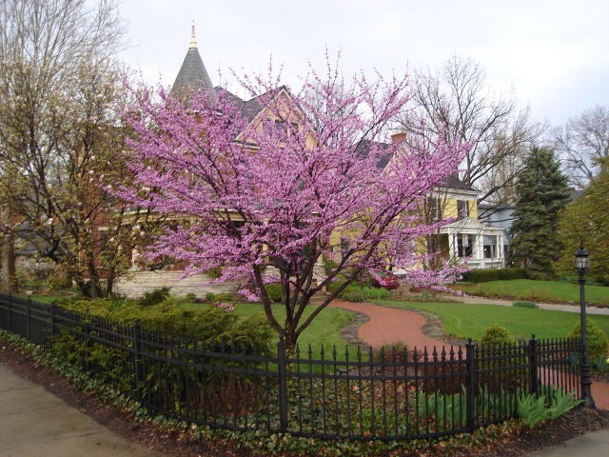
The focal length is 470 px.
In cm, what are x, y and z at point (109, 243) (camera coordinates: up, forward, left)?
(-35, 1104, 458)

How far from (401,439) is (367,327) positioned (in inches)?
334

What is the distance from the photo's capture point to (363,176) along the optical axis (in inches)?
274

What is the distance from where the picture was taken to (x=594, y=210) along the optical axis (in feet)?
48.6

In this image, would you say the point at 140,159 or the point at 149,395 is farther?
the point at 140,159

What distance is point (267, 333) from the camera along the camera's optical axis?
19.7ft

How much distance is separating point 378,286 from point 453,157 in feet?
56.7

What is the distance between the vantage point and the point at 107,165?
11.4m

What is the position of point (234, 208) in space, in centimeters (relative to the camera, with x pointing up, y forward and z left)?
(28, 654, 97)

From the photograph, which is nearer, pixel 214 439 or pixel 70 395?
pixel 214 439

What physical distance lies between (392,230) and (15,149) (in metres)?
9.30

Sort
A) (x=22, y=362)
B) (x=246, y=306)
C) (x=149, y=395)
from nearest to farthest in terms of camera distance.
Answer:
(x=149, y=395), (x=22, y=362), (x=246, y=306)

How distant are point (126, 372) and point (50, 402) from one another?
4.41 ft

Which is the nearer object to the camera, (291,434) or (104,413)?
(291,434)

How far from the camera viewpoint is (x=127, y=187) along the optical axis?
439 inches

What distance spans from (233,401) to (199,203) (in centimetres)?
275

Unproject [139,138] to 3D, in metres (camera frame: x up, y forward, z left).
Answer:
(2.23, 11.66, 4.10)

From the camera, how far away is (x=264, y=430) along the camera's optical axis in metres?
4.96

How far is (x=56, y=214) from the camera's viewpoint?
10.9 metres

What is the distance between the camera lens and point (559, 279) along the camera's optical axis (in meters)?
31.3

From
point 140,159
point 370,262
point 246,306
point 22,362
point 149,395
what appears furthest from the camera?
point 246,306

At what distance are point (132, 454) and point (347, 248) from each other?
15.1 ft

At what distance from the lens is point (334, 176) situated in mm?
6406
